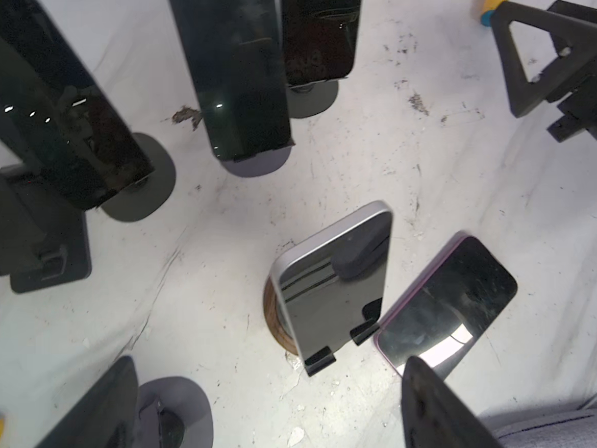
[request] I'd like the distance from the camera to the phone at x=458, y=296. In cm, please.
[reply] 34.2 centimeters, roughly.
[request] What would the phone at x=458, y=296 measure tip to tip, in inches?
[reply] It comes to about 5.7 inches.
